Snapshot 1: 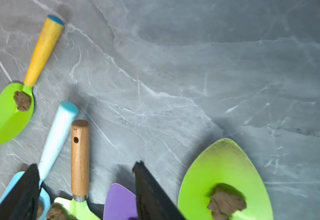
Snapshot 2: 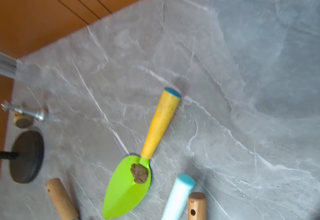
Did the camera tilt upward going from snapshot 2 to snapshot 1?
No.

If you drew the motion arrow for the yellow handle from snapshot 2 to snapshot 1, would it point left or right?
Left.

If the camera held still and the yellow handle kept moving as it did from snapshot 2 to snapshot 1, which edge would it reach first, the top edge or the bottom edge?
The top edge.

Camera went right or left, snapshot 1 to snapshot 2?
Left.

